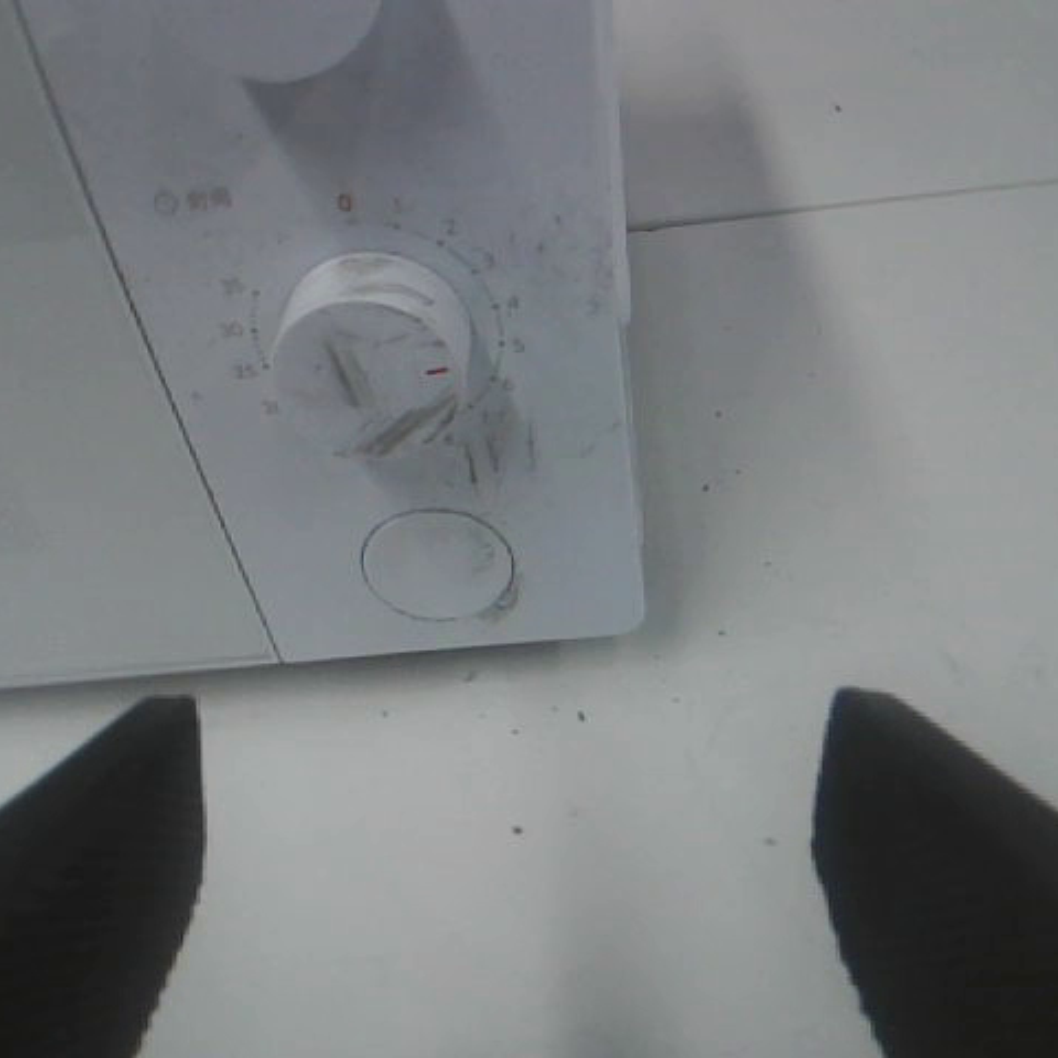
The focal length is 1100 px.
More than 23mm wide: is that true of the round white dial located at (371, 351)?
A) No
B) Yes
B
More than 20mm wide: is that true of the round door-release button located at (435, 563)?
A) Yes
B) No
A
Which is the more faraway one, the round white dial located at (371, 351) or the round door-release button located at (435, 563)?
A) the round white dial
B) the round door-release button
B
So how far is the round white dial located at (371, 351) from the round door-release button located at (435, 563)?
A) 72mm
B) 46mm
A
